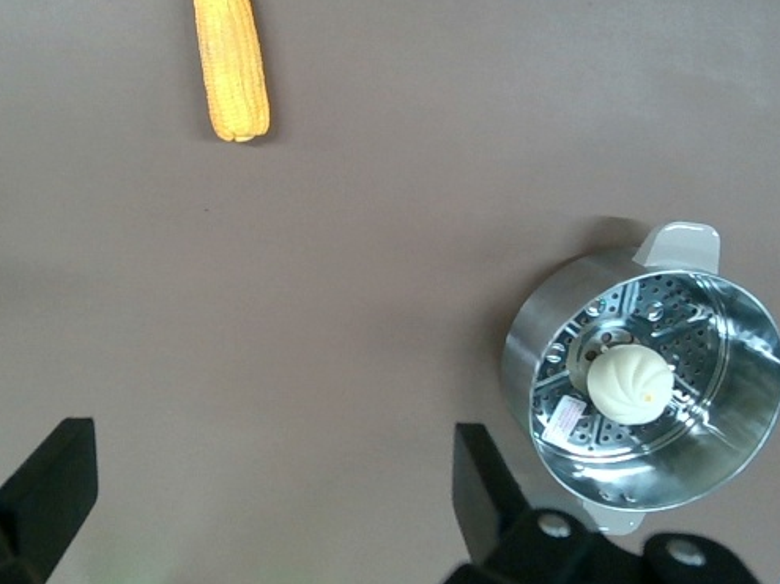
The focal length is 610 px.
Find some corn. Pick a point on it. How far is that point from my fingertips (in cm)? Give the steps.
Where the fingertips would meet: at (280, 436), depth ≈ 16.4 cm
Corn: at (224, 16), depth ≈ 48.5 cm
Forward = object depth − fingertip depth = 48.5 − 16.4 = 32.1 cm
Right of the fingertips ≈ -6.6 cm
Down from the fingertips ≈ -21.8 cm
Total distance = √(forward² + right² + down²) = √(32.1² + (-6.6)² + (-21.8)²) = 39.4 cm
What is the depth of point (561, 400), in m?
0.626
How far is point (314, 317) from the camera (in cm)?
59.4
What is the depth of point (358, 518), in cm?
64.6
